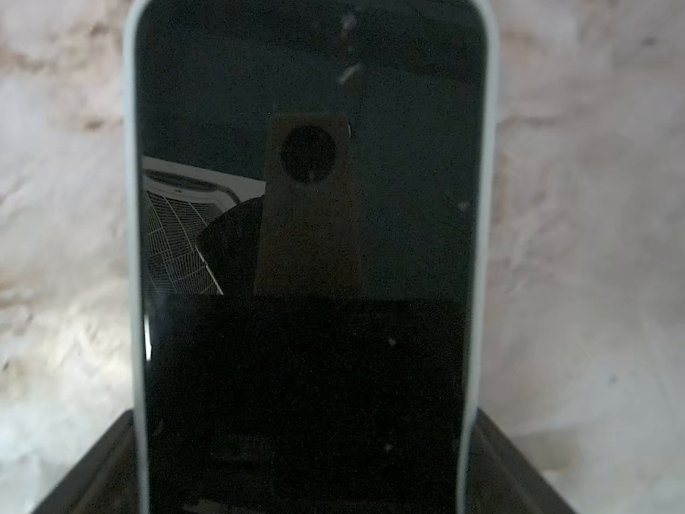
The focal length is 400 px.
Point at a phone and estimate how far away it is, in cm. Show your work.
Location: (312, 83)
Edge pixels: (131, 263), (484, 263)
Apparent size = 484 - 131 = 353 px
Real size ≈ 8.2 cm
Depth = focal length * real size / apparent size = 400 * 8.2 / 353 = 9.3 cm
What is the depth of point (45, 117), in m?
0.090
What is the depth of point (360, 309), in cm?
9.2
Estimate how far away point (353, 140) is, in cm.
9.1
